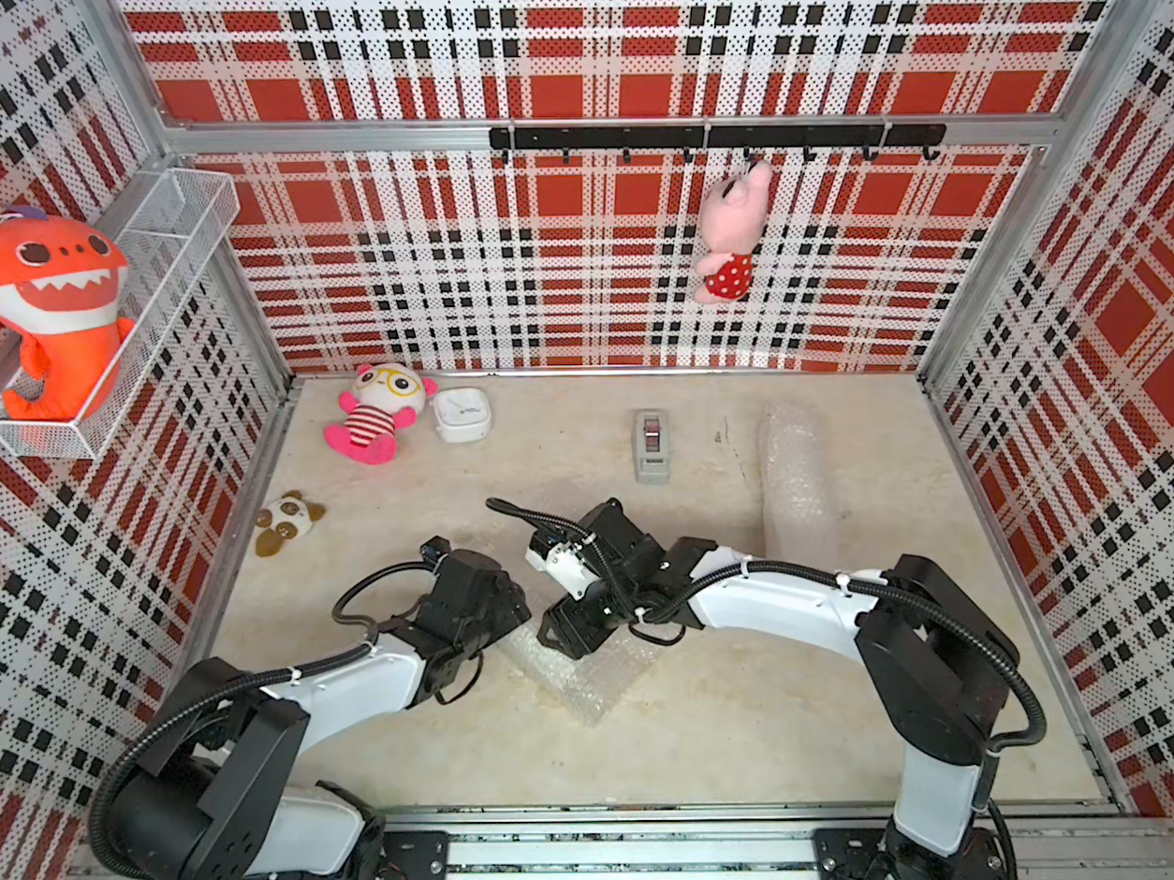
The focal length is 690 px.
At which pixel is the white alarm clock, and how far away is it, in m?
(462, 414), 1.142 m
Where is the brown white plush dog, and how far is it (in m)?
(289, 516), 1.014 m
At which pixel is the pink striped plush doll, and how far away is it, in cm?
(385, 399), 111.8 cm
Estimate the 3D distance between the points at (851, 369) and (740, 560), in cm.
77.1
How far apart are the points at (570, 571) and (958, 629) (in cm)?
43.4
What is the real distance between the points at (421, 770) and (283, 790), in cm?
39.3
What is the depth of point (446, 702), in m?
0.757
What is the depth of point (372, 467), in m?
1.097
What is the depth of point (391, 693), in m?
0.623
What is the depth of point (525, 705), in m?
0.869
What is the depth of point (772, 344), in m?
1.263
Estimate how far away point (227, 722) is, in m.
0.485
